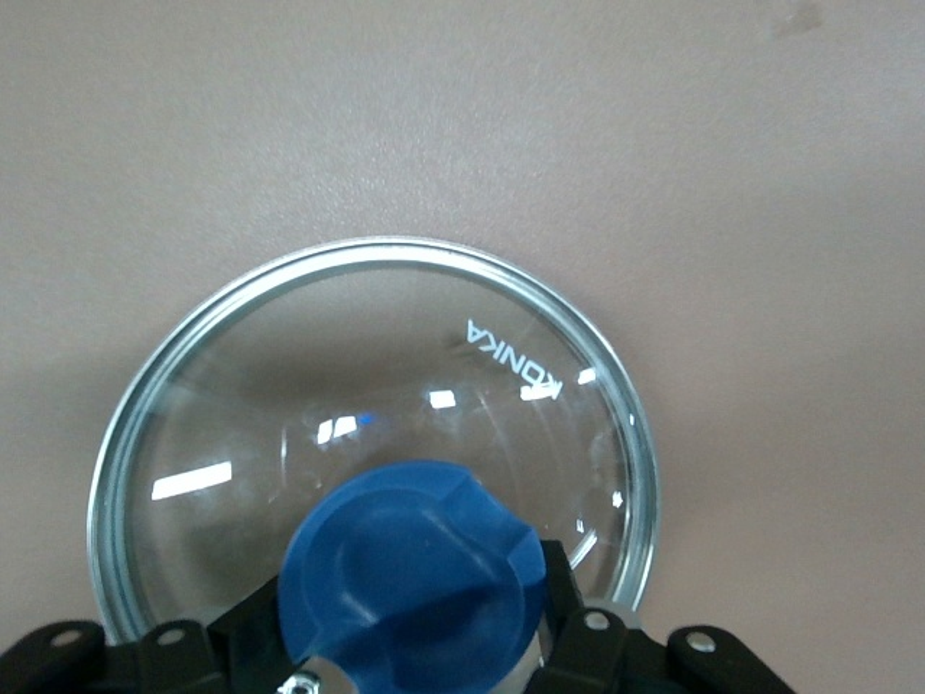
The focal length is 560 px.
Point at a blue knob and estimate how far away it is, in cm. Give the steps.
Location: (411, 577)
Edge pixels: (279, 577), (545, 577)
Apparent span = 545 - 279 = 266 px
True span ≈ 5.7 cm
Depth = focal length * true span / apparent span = 560 * 5.7 / 266 = 12.0 cm
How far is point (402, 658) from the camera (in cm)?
11.1
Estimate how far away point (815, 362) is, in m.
0.209
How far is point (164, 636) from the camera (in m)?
0.108
